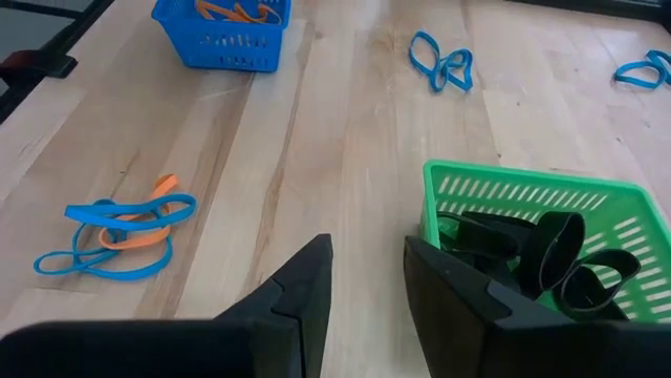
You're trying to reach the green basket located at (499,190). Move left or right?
right

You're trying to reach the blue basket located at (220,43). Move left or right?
left

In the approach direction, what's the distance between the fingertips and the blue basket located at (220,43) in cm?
23.3

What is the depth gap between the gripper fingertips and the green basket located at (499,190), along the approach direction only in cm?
12.2

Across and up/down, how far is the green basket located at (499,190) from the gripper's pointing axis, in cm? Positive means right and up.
10.0, -2.6

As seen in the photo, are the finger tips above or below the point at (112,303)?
above

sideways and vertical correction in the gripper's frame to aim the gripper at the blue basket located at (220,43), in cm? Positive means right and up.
-11.6, 7.3

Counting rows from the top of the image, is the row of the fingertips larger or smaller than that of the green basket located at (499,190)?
larger

